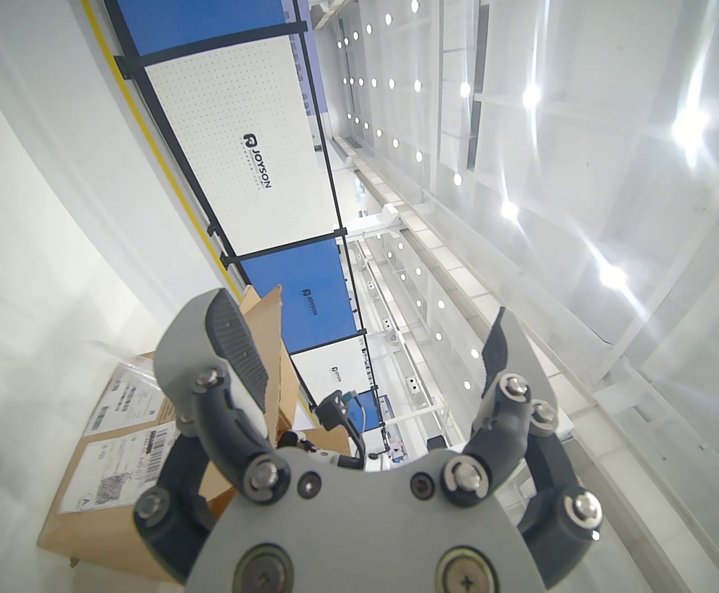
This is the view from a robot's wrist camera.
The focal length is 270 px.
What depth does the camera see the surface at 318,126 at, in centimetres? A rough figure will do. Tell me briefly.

Seen from the camera, the surface at 318,126 lies at a depth of 205 centimetres.

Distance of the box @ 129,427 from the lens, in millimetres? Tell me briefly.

The box @ 129,427 sits 265 millimetres from the camera.

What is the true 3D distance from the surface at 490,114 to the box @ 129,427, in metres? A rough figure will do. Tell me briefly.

Measured in 3D, the distance from the surface at 490,114 to the box @ 129,427 is 6.43 metres.

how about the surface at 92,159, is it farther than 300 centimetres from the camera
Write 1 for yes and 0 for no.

0

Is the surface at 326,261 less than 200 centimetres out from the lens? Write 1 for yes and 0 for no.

0

